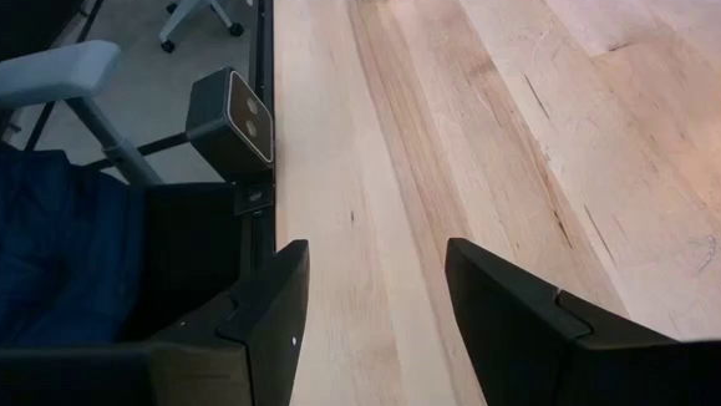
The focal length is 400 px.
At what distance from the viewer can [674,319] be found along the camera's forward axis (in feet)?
0.487

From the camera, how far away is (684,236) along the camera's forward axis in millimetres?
162

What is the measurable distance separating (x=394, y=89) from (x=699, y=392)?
0.755ft

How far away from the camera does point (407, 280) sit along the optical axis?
0.605 feet

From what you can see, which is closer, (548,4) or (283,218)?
(283,218)

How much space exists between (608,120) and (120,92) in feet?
7.098

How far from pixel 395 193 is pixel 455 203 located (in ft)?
0.102

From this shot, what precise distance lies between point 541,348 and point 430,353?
0.105 meters

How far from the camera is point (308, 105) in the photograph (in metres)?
0.269

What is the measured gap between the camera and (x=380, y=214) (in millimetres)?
207

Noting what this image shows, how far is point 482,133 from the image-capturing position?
21.5 centimetres

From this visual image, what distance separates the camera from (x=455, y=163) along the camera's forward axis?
0.690ft

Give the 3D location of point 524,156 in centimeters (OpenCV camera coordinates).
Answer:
(8.1, -2.3, 20.1)

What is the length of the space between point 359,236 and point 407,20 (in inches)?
6.74

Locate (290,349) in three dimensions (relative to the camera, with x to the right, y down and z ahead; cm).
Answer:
(-1.4, 3.0, 8.4)

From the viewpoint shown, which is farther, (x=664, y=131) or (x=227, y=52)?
(x=227, y=52)

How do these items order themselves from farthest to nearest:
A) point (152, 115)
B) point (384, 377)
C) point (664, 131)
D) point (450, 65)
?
point (152, 115) > point (450, 65) > point (664, 131) > point (384, 377)

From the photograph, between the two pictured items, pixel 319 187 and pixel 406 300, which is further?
pixel 319 187

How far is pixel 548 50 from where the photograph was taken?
0.233m

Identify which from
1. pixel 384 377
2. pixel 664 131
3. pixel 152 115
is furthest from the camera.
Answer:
pixel 152 115

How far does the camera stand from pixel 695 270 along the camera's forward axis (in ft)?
0.507

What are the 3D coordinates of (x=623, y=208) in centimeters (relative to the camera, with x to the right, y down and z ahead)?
(11.1, 0.2, 17.4)

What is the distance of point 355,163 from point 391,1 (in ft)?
0.503
